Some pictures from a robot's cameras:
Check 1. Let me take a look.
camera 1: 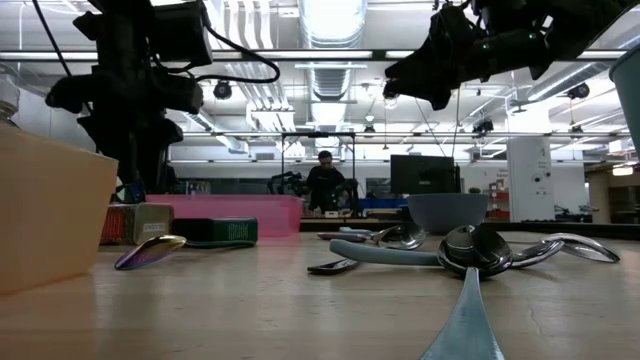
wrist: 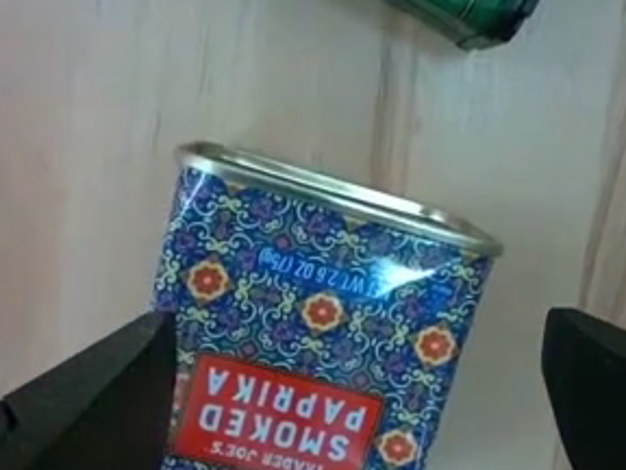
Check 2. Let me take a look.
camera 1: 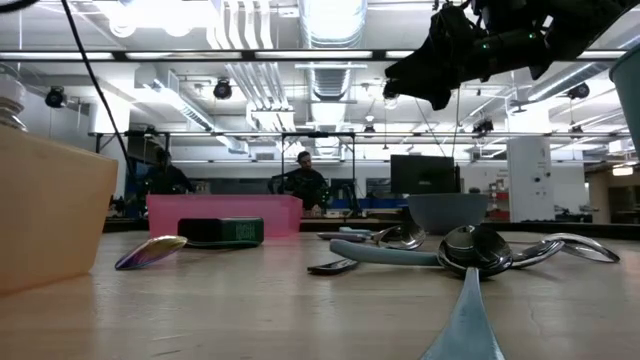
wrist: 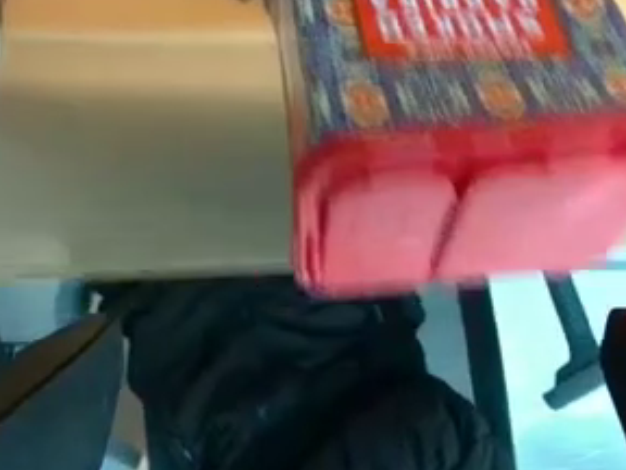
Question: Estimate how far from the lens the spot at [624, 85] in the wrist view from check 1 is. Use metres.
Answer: 0.170 m

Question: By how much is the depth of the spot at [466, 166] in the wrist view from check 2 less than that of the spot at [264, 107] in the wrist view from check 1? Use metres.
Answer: 0.057 m

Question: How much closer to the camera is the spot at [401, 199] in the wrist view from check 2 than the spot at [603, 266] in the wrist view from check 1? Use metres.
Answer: 0.063 m

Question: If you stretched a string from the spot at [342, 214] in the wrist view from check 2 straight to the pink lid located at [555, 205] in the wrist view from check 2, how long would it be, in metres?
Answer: 0.038 m

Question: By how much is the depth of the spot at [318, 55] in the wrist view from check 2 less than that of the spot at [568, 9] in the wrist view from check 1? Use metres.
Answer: 0.048 m

